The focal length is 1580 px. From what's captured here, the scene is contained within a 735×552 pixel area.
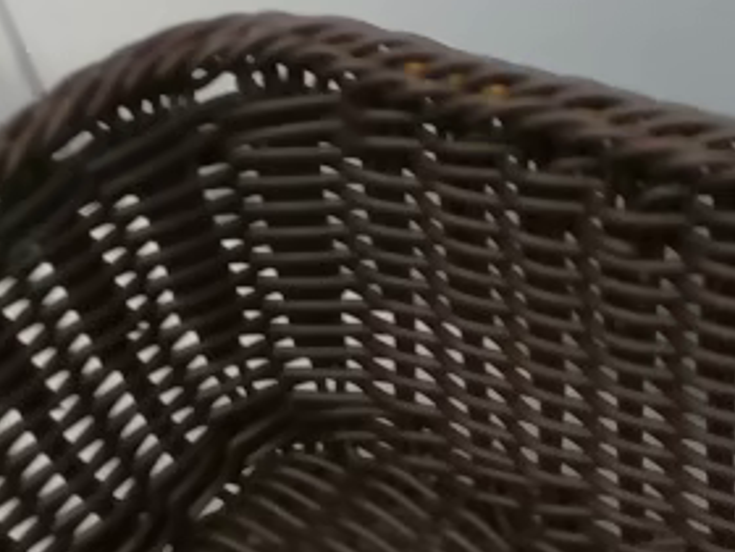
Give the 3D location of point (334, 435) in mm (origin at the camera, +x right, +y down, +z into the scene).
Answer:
(-8, 40, 396)

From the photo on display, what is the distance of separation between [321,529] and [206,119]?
0.102 metres

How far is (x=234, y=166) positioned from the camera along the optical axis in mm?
352

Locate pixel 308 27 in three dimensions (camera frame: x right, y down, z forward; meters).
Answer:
(-0.012, -0.051, 0.334)

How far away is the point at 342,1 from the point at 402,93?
0.158 metres

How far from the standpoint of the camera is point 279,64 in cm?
33.1

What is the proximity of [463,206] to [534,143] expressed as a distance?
0.027 metres

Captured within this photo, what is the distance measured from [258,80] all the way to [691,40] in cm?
12.8

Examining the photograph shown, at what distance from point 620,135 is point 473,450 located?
0.108 m

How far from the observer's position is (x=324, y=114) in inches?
13.22

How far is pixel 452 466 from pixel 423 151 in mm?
91

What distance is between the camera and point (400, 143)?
32.7 centimetres

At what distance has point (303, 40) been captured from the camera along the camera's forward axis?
32.9 centimetres

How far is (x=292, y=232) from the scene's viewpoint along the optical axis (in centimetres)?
35.8

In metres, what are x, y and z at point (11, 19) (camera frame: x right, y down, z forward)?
(-0.120, -0.087, 0.564)

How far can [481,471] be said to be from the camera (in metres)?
0.374

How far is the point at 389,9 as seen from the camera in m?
0.463

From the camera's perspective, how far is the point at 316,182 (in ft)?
1.142
